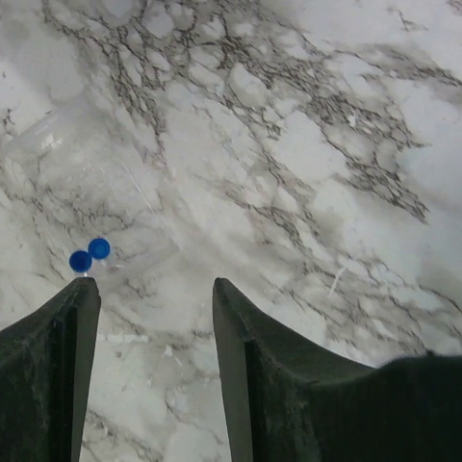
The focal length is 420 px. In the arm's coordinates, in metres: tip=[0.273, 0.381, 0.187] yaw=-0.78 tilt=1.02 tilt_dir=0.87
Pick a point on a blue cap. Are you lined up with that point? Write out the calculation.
Blue cap: pixel (99, 245)
Spot straight below the gripper: (191, 290)
Gap right in the image ≈ -0.046 m
Gap up in the image ≈ 0.025 m
Image right, in the arm's axes = (cos(yaw), sin(yaw)) = (cos(-0.78), sin(-0.78)) = (0.711, -0.703)
Image up, in the arm's axes = (-sin(yaw), cos(yaw)) = (0.703, 0.711)
Move = gap right × image right + gap up × image up = -0.046 × (0.711, -0.703) + 0.025 × (0.703, 0.711) = (-0.015, 0.050) m
Target = tip + move = (0.273, 0.381) + (-0.015, 0.050) = (0.258, 0.431) m
Distance to move = √((-0.015)² + 0.050²) = 0.052 m
Lined up (within 0.02 m)? 0.052 ≥ 0.02, so no
